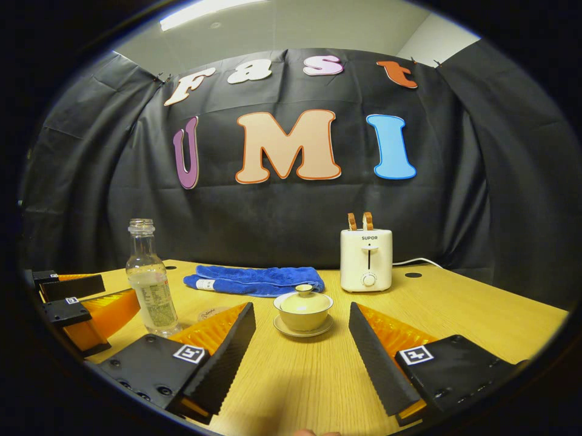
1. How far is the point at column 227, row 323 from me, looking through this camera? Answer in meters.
0.107m
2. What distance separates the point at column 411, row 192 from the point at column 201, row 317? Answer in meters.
0.759m
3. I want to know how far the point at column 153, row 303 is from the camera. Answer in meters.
0.192m
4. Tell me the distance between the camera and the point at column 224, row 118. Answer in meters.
0.710m
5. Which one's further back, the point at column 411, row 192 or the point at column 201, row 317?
the point at column 411, row 192
